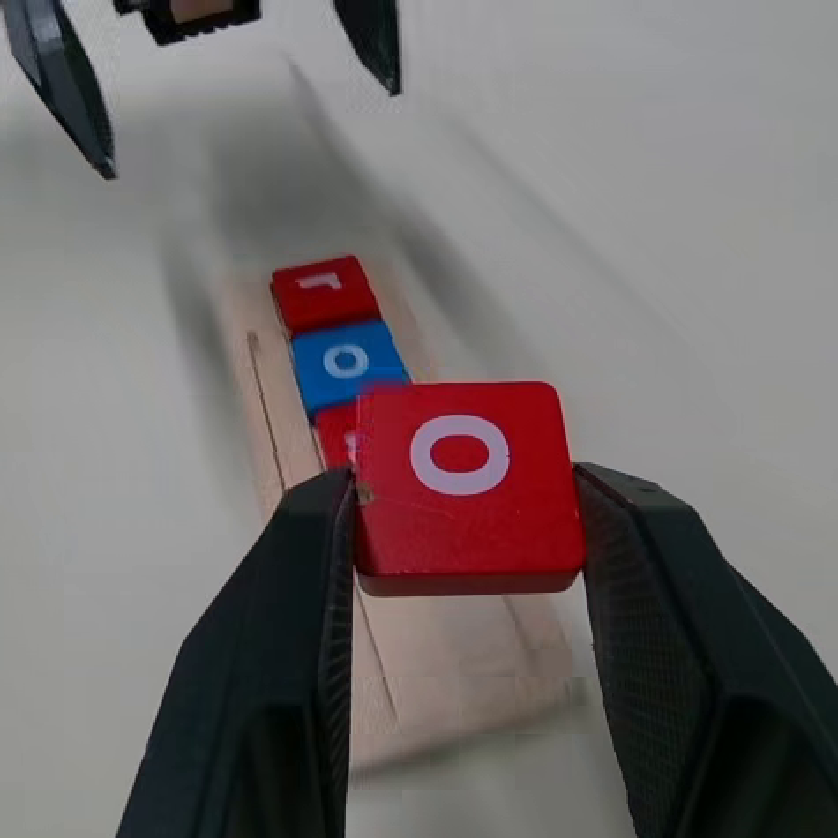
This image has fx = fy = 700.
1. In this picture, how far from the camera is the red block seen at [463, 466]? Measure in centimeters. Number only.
9.8
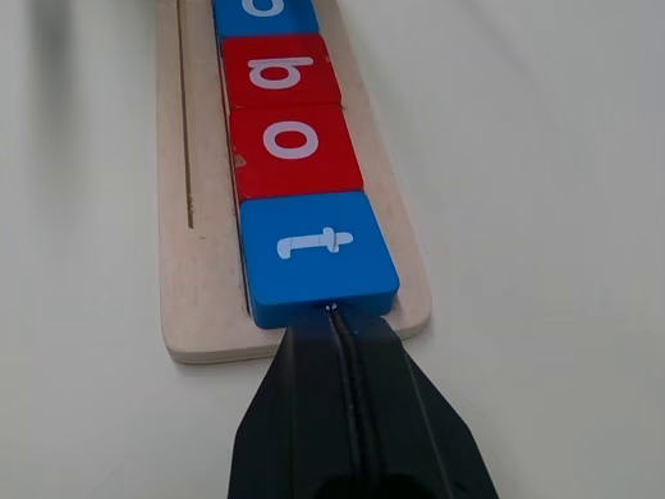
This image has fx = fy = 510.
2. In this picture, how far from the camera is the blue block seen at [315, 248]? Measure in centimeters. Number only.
11.6
